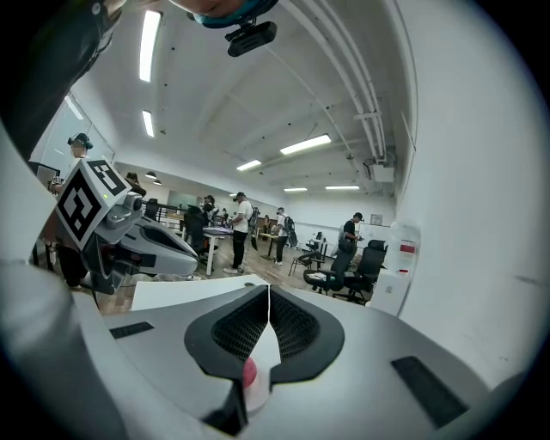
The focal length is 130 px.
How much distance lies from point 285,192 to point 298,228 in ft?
5.733

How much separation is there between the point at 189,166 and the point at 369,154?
18.488ft

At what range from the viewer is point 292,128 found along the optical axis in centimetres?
281.2

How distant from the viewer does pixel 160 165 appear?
3.355 meters

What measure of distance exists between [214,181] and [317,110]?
12.960 ft

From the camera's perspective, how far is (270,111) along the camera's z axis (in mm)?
2408

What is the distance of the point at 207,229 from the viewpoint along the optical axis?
2.282 metres

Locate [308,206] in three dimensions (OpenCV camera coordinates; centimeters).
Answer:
(153.1, -57.7, 580.5)

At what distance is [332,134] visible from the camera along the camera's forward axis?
2.672m

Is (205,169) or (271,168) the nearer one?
(205,169)

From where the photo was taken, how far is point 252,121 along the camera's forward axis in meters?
2.805

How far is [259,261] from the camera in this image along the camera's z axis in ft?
11.081

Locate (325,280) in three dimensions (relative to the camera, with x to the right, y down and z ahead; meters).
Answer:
(0.682, 0.828, 1.586)

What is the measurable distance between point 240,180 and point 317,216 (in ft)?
11.795

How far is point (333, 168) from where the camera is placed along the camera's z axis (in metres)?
4.020

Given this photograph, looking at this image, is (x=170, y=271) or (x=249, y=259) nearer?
(x=170, y=271)

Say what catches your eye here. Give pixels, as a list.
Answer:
- apple (248,375)

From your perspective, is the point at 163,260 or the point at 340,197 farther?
the point at 340,197
